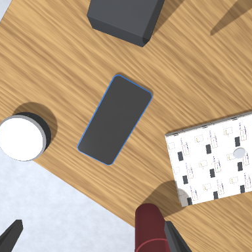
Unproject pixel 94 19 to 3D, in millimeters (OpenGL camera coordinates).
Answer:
(-42, 137, -224)

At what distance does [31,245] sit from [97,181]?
151.5 cm

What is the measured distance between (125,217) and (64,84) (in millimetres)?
305

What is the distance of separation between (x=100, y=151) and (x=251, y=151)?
27.9 cm

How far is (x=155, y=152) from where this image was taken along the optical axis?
1.140 feet

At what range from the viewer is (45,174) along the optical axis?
47.64 inches

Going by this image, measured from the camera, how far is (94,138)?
322 mm

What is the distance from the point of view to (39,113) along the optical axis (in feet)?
1.019

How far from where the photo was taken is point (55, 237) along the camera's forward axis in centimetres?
136.8

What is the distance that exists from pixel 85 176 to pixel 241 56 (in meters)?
0.352

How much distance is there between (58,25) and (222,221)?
504 millimetres

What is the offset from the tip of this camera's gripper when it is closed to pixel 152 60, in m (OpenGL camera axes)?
(0.062, 0.166, -0.202)

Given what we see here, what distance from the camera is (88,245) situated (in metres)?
1.408

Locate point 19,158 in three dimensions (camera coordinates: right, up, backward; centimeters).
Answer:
(-18.8, -5.7, -29.5)

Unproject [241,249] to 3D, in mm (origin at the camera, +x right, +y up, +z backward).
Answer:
(265, -286, -430)

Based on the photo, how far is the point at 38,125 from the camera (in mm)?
284

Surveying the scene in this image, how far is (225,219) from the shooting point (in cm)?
40.3

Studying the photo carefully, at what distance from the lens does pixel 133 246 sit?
143.7 centimetres

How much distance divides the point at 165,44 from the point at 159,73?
4.7cm
